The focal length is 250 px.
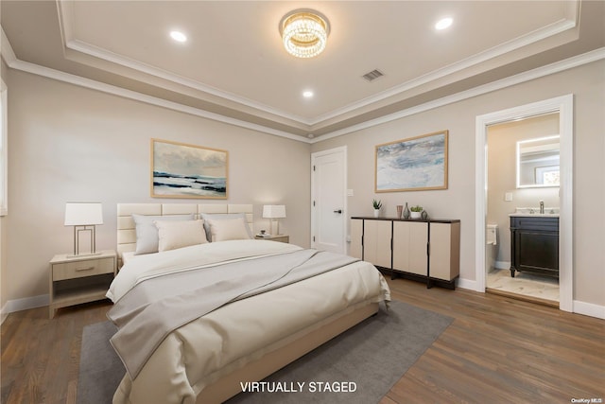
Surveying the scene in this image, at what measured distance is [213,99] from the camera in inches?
140

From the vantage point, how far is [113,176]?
3.10 m

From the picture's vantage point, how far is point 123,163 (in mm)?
3164

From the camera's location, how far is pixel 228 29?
2.32 m

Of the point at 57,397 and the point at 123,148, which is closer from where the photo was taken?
the point at 57,397

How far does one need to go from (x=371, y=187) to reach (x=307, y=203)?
1.50 metres

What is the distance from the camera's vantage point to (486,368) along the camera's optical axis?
1.68 metres

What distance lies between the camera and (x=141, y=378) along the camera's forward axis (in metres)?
1.14

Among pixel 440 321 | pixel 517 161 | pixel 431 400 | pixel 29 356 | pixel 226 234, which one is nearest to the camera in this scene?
pixel 431 400

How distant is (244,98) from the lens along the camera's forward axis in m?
3.84

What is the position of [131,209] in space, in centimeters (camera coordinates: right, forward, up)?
(-213, 310, -9)

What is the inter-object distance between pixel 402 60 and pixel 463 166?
1.61 meters

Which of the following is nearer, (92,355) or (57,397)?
(57,397)

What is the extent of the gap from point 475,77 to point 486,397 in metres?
3.12

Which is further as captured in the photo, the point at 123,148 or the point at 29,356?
the point at 123,148

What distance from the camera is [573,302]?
8.32 feet

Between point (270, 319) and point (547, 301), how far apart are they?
3.23 m

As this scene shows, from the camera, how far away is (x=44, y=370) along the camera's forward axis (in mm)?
1646

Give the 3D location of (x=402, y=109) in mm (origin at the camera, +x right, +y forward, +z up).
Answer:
(1547, 3855, 1437)

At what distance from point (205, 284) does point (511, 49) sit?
362 centimetres

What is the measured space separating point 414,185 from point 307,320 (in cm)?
294

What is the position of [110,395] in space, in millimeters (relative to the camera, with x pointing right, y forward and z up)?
(-1108, 1432, -1111)

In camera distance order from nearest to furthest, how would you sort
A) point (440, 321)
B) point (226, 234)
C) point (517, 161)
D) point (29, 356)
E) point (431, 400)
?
point (431, 400) < point (29, 356) < point (440, 321) < point (226, 234) < point (517, 161)
